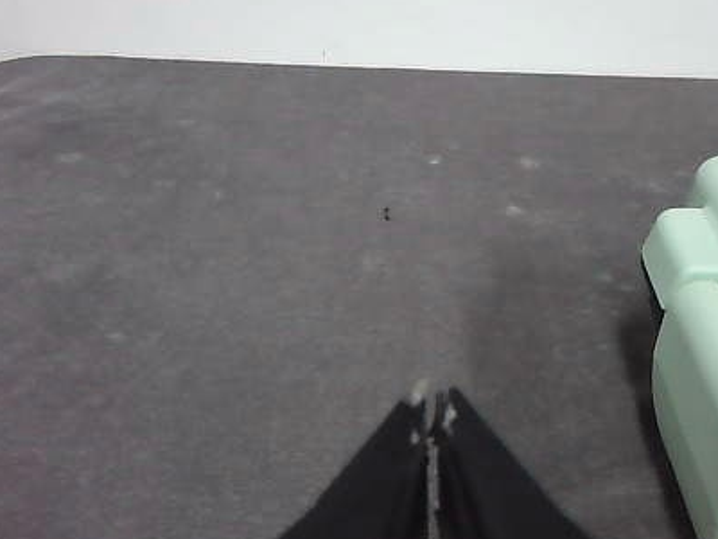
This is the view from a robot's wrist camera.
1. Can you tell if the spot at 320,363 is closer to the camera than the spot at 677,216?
No.
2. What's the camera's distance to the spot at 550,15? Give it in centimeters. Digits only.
67
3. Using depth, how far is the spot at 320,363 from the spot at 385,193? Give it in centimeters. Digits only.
17
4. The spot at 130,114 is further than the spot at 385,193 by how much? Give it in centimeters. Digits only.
11
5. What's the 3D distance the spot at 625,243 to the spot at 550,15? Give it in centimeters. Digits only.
30
